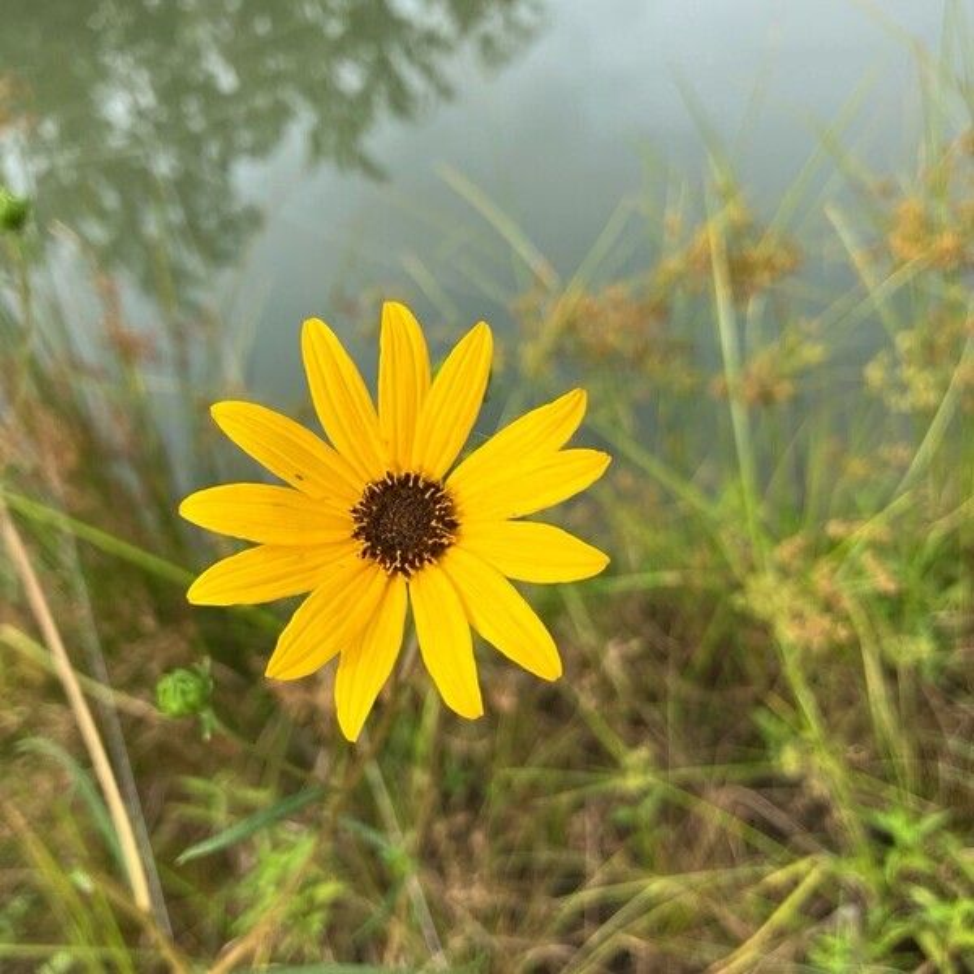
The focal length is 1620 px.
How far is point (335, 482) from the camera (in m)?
0.251
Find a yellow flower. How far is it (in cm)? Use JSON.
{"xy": [398, 518], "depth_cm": 24.8}
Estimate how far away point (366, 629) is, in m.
0.244
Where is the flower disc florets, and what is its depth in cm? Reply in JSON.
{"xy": [405, 521], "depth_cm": 24.8}
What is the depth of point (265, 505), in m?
0.241
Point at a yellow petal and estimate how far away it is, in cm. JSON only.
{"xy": [267, 515], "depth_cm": 24.0}
